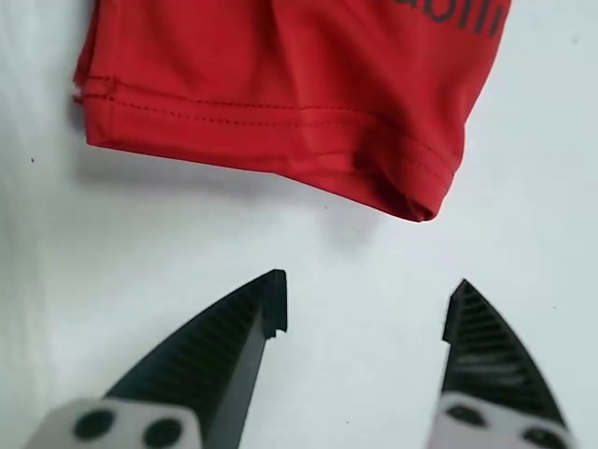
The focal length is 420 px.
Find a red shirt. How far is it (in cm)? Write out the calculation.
Pixel: (280, 65)
Endpoints: (83, 110), (471, 110)
Apparent size = 471 - 83 = 388 px
Real size ~ 13.1 cm
Depth = focal length * real size / apparent size = 420 * 13.1 / 388 = 14.2 cm
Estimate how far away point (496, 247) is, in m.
0.20
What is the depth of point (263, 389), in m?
0.19
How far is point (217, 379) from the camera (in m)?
0.09
